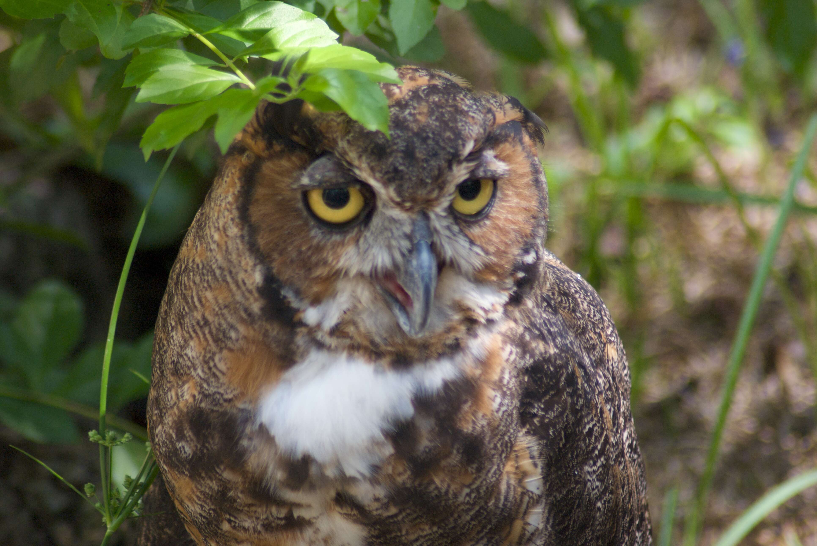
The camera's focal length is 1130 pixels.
Width of the great horned owl please. Answer in inches.
approx. 7.8 in
What is the depth value of the great horned owl, in inches?
approx. 16.0 in
What depth would a depth sensor at the camera report for the blade of tall grass at (112, 334), in inches?
approx. 16.7 in
How far is the great horned owl at (385, 344) away from the blade of tall grass at (112, 334), in inches?
approx. 4.1 in
